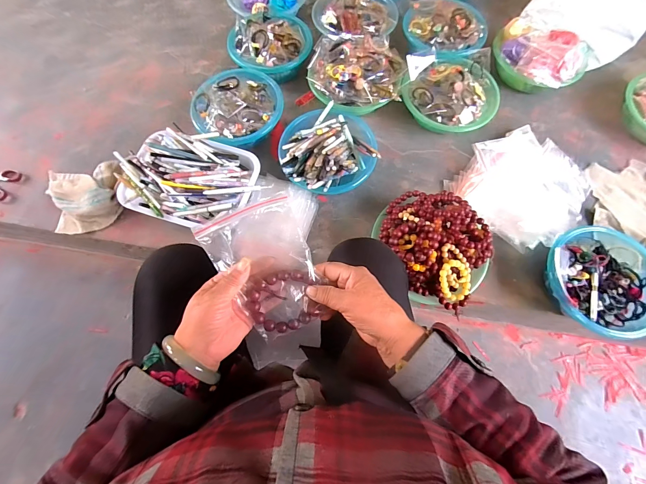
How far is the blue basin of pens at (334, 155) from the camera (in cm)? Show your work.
Opposite edges: (277, 153), (379, 153)
True size ≈ 23.8 cm
Size in pixels = 379 − 277 = 102 px
Focal length ≈ 310 px
Depth = focal length × true size ÷ size in pixels = 310 × 23.8 ÷ 102 = 72.3 cm
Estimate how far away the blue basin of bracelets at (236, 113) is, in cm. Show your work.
Opposite edges: (189, 108), (284, 108)
True size ≈ 24.1 cm
Size in pixels = 284 − 189 = 95 px
Depth = focal length × true size ÷ size in pixels = 310 × 24.1 ÷ 95 = 78.6 cm
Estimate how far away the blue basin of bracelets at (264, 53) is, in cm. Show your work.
Opposite edges: (226, 48), (312, 48)
True size ≈ 23.6 cm
Size in pixels = 312 − 226 = 86 px
Depth = focal length × true size ÷ size in pixels = 310 × 23.6 ÷ 86 = 85.1 cm
